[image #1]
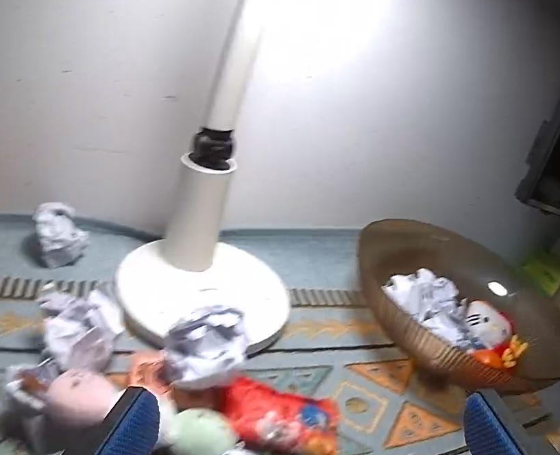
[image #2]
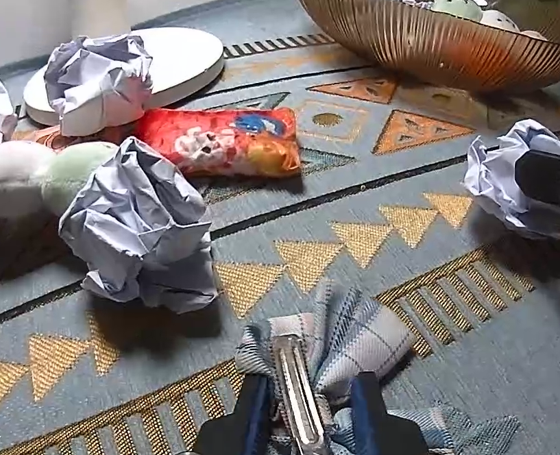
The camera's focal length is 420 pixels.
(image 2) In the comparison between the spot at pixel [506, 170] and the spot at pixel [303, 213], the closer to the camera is the spot at pixel [506, 170].
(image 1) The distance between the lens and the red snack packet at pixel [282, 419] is 256 millimeters.
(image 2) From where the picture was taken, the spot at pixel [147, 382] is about 129 millimeters away.
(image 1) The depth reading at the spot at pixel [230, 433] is 216 millimeters.
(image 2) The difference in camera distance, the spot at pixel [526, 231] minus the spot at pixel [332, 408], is 39 millimeters.
